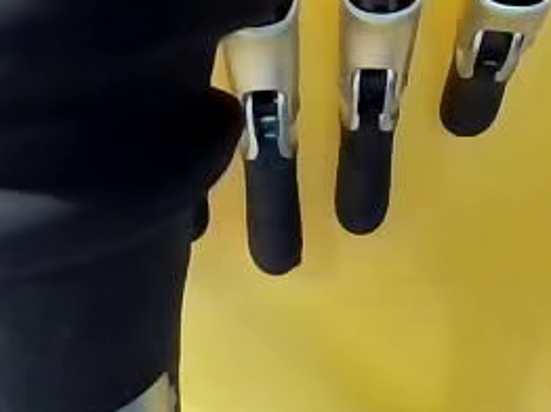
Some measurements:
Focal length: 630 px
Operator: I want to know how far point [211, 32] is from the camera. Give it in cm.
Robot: Depth: 5.7 cm.
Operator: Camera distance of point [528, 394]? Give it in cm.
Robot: Approximately 19.6 cm.
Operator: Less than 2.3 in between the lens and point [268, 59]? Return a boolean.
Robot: false
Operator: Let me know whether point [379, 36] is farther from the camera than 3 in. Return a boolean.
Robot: true
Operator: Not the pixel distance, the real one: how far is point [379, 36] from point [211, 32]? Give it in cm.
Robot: About 7.2 cm, straight-line.
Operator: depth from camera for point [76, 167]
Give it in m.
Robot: Close to 0.052 m.
